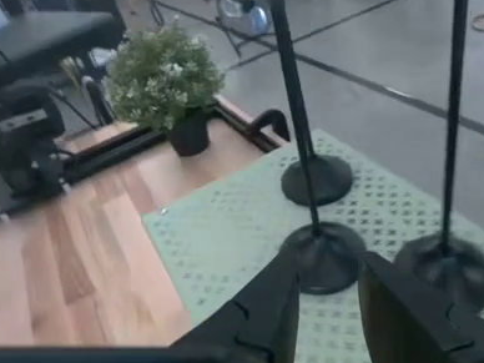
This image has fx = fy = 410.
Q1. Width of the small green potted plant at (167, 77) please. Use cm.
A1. ~15.5 cm

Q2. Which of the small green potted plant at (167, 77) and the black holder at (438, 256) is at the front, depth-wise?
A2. the black holder

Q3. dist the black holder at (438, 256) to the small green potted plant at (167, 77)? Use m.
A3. ~0.466 m

